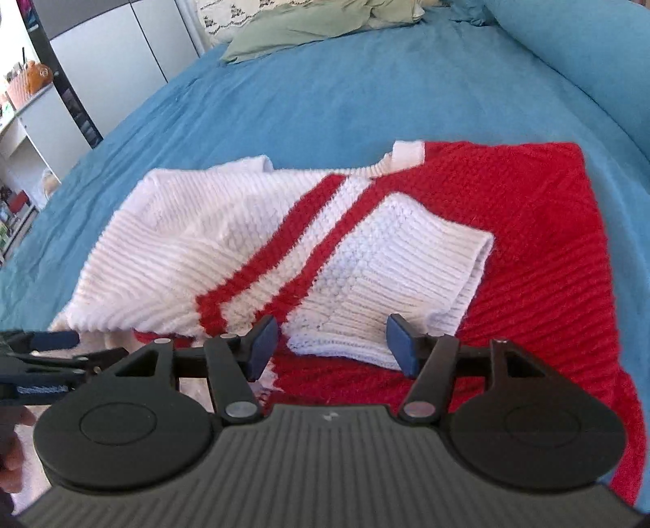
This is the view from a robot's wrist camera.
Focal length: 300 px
Operator: What is the depth separation between the spot at pixel <378, 88> and the spot at pixel <95, 174>, the farther of the two?
[A] 3.7 cm
[B] 27.3 cm
[C] 7.3 cm
[D] 14.1 cm
Robot: D
Operator: Which is the more faraway one, the spot at pixel <103, 88> or the spot at pixel <306, 369>?
[A] the spot at pixel <306, 369>
[B] the spot at pixel <103, 88>
Robot: B
Operator: Which is farther away in this picture, the spot at pixel <186, 56> or the spot at pixel <513, 270>?
[A] the spot at pixel <513, 270>
[B] the spot at pixel <186, 56>
Robot: B
Operator: Depth estimate for the spot at pixel <371, 247>, please.
[A] 8.3 cm
[B] 17.0 cm
[C] 71.7 cm
[D] 34.9 cm
Robot: B
